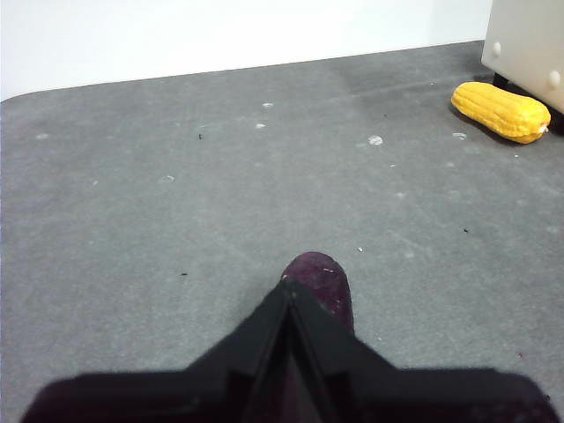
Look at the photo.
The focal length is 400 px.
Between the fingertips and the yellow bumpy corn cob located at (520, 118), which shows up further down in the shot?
In the shot, the fingertips appear further down.
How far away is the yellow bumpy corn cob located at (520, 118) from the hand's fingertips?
Estimated at 37.4 cm.
